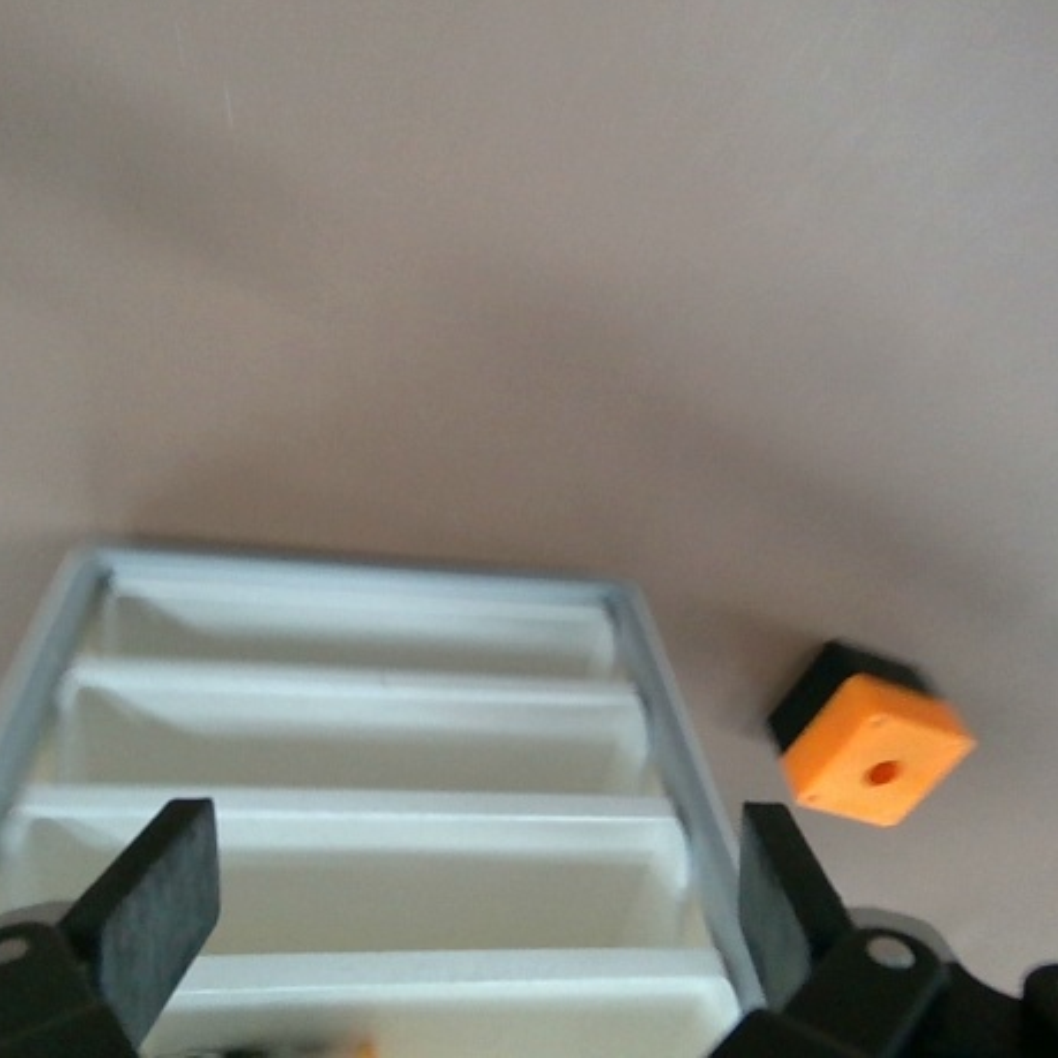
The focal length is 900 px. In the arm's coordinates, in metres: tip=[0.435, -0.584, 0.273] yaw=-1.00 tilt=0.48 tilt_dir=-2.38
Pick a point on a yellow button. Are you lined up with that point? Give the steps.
Yellow button: pixel (879, 747)
Spot straight below the gripper: (445, 326)
Error right in the picture: about 0.222 m
Error up in the picture: about -0.234 m
Picture right, in the arm's axes = (cos(yaw), sin(yaw)) = (cos(-1.00), sin(-1.00)) = (0.540, -0.841)
Picture up, in the arm's axes = (-sin(yaw), cos(yaw)) = (0.841, 0.540)
Move = error right * picture right + error up * picture up = 0.222 * (0.540, -0.841) + (-0.234) * (0.841, 0.540) = (-0.077, -0.313) m
New position = tip + move = (0.435, -0.584) + (-0.077, -0.313) = (0.358, -0.897) m
Distance to move = sqrt((-0.077)^2 + (-0.313)^2) = 0.322 m
Lined up (within 0.02 m)? 0.322 >= 0.02, so no
